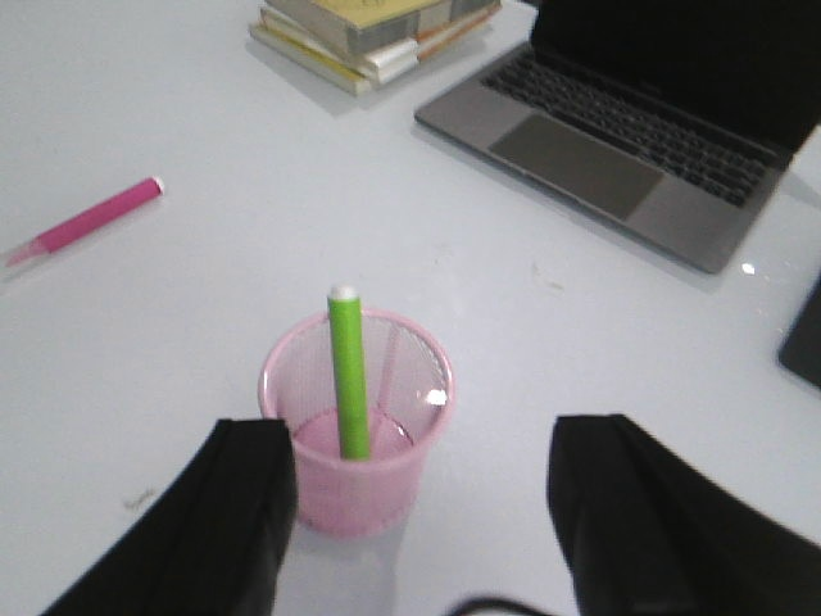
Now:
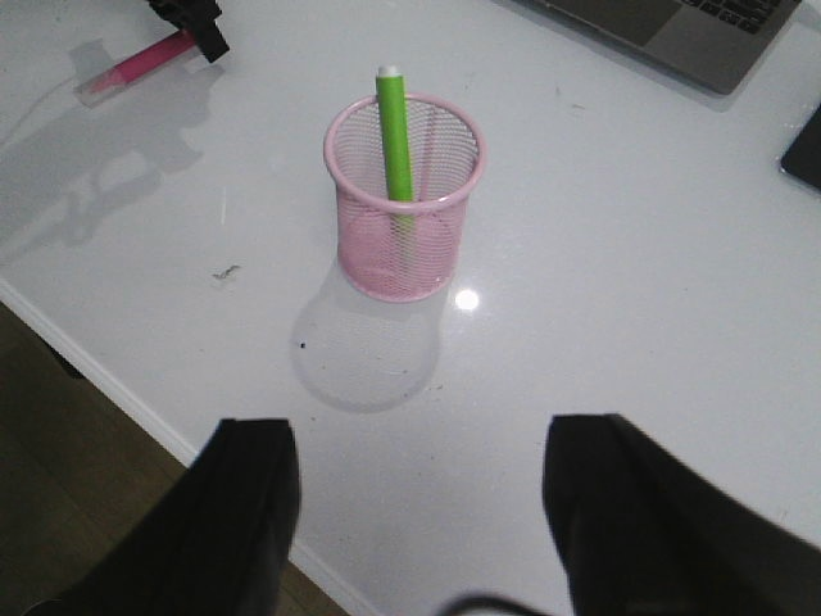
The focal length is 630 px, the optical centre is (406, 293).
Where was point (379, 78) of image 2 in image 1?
[332, 300]
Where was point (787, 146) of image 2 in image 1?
[784, 337]
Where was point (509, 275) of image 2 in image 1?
[483, 504]
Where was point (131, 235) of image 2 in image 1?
[31, 450]
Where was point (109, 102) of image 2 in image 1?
[32, 273]
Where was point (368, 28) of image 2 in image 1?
[334, 191]
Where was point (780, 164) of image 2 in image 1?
[778, 358]
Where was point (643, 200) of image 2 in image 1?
[633, 405]
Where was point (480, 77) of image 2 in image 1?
[452, 249]
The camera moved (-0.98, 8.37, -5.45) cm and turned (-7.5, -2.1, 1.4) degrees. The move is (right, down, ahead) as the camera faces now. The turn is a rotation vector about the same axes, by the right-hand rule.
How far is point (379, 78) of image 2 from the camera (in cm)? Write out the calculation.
Same point in image 1: (332, 300)
Lens distortion: small
With the camera's turn undone = (332, 300) rotated by (7.5, 2.1, -1.4) degrees = (354, 219)
Parallax in y = 219 - 78 = 141 px
Pixels from centre = 219 - 293 = -74 px
Depth = (focal length × move down - pixels from centre × move ahead) / parallax = (630 × 8.37 - (-74) × (-5.45)) / 141 = (5273.1 - 403.3) / 141 = 4869.8 / 141 = 34.5 cm
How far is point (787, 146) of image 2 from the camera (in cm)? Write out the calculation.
Same point in image 1: (784, 337)
Lens distortion: small
With the camera's turn undone = (784, 337) rotated by (7.5, 2.1, -1.4) degrees = (816, 245)
Parallax in y = 245 - 146 = 99 px
Pixels from centre = 245 - 293 = -48 px
Depth = (focal length × move down - pixels from centre × move ahead) / parallax = (630 × 8.37 - (-48) × (-5.45)) / 99 = (5273.1 - 261.6) / 99 = 5011.5 / 99 = 50.6 cm
